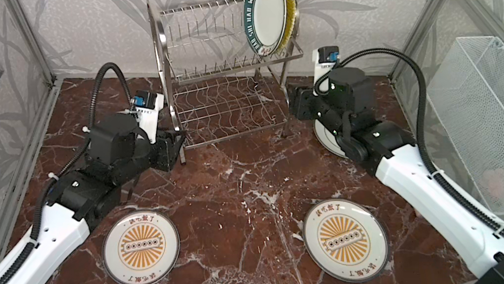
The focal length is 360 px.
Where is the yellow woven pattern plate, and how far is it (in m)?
(293, 20), 0.808 m
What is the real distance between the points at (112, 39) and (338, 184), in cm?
81.0
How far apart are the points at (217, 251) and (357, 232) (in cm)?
34.8
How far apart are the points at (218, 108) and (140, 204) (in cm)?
35.4
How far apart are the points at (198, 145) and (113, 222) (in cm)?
28.8
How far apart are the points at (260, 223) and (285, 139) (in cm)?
27.6
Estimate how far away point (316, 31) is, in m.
1.160
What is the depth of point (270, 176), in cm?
99.9
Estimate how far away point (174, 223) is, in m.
0.893
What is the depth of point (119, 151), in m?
0.541
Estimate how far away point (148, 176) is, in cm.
100.3
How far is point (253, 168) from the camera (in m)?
1.017
